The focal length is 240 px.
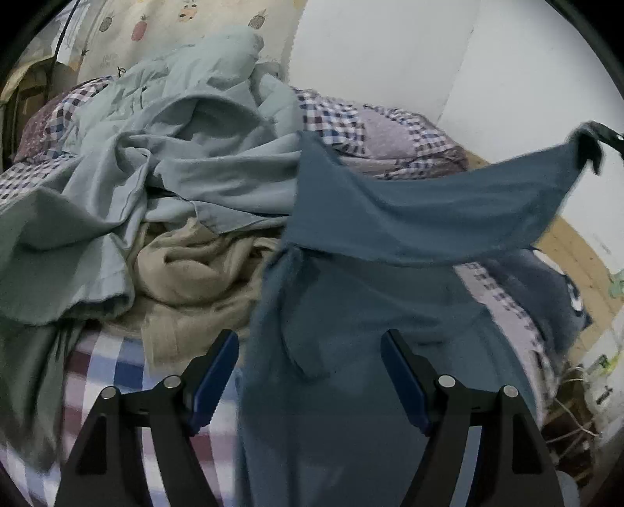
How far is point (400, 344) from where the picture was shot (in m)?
0.092

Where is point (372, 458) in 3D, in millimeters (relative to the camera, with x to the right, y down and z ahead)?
(51, 147, 140)

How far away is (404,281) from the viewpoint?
0.352 metres

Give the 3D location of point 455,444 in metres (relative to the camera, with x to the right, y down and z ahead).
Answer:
(0.040, 0.047, 0.042)

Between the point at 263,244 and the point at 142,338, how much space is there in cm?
15.4

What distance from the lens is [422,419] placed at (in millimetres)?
60

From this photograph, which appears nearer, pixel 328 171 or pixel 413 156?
pixel 328 171

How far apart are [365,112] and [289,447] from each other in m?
1.018

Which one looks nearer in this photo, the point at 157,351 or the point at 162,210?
the point at 157,351

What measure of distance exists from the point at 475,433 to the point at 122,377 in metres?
0.357

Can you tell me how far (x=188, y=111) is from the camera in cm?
26.8

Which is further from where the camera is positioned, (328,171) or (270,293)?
(328,171)

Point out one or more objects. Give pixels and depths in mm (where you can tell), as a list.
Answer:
- dark blue garment (390, 218)
- beige cloth (195, 273): 168 mm
- checked bed (117, 371): 125 mm

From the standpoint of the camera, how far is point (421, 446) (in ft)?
0.505

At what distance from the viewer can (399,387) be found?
3.25 inches

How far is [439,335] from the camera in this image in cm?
28.7

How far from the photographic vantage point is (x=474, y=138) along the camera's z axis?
0.970 m

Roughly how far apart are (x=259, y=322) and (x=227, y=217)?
0.117m
